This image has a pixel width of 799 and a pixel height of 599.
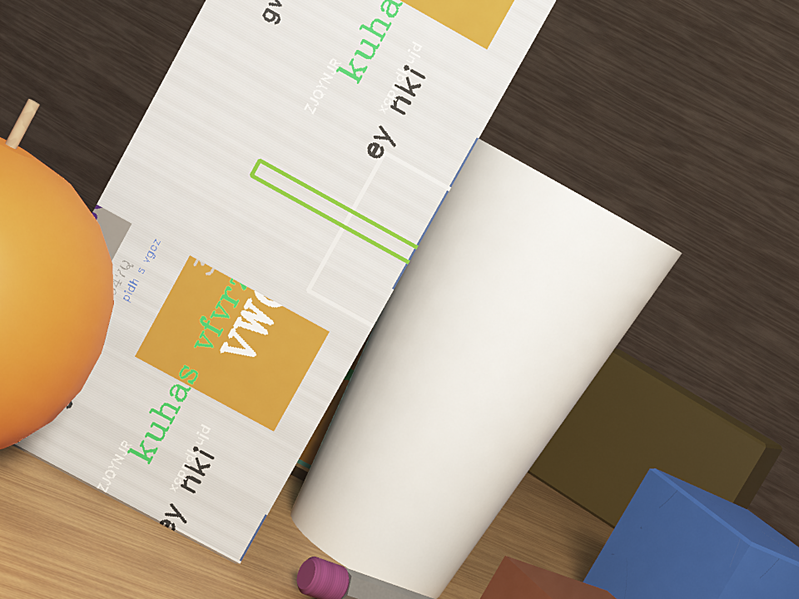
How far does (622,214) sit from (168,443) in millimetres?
2626

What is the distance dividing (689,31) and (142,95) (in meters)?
1.067

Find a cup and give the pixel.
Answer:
[473, 369]

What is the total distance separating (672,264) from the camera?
1.378 feet

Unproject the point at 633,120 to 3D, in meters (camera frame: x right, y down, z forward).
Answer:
(0.431, -0.330, 2.942)

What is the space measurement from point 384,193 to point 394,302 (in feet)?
0.213

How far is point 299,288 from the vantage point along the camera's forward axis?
0.363 meters

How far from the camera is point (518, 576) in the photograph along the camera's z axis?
1.156 feet

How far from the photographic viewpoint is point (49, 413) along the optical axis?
320 mm

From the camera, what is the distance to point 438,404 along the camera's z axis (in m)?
0.407

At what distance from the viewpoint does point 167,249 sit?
36.2cm

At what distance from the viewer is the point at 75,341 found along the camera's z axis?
31.3 centimetres

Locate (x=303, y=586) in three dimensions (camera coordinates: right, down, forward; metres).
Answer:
(-0.023, 0.068, 0.376)

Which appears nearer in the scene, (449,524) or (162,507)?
(162,507)

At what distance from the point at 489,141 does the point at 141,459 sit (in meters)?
2.665

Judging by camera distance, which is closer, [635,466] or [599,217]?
[599,217]

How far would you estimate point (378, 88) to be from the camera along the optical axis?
35.8cm

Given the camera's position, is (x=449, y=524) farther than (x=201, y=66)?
Yes
